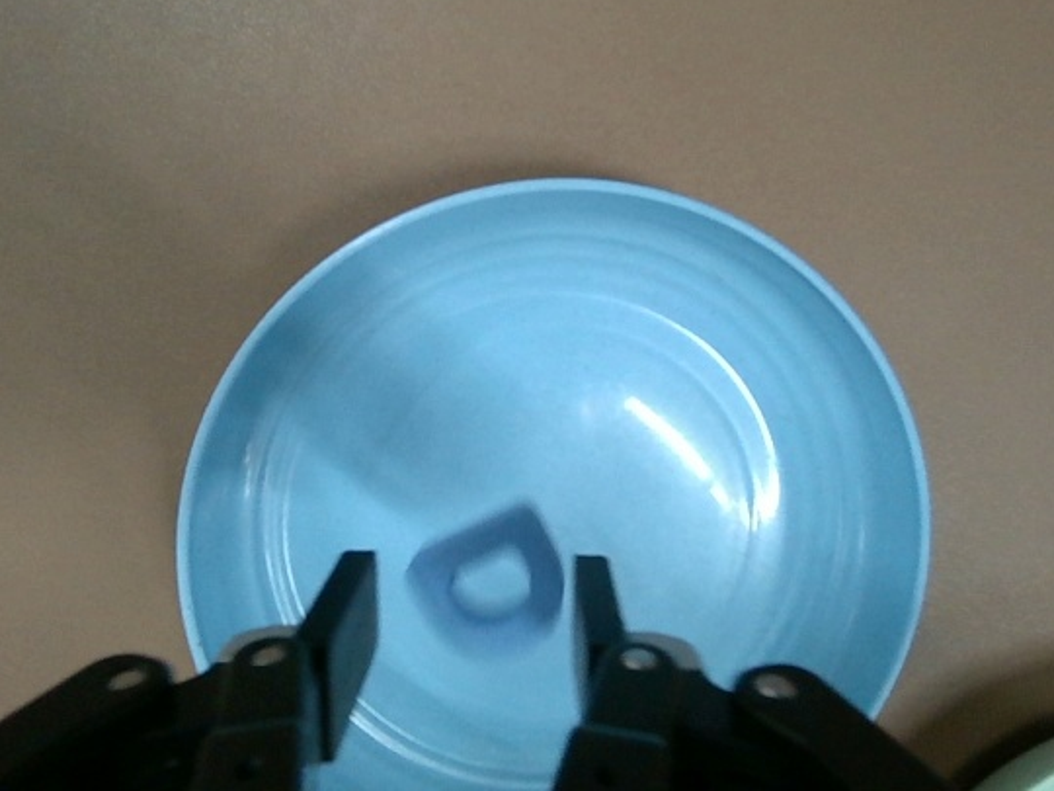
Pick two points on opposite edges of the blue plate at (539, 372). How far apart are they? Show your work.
Actual size ≈ 19.1 cm
Edges: (179, 563), (903, 399)
Size in the image = sqrt((903 - 179)^2 + (563 - 399)^2) = 742 px
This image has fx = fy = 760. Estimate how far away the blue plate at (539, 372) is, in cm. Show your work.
Distance from the camera = focal length * actual size / size in the image = 760 * 19.1 / 742 = 19.6 cm
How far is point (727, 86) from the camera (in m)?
0.209
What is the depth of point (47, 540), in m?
0.213
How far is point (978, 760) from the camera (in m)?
0.241
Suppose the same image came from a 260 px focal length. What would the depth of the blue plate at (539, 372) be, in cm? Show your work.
Distance from the camera = focal length * actual size / size in the image = 260 * 19.1 / 742 = 6.7 cm
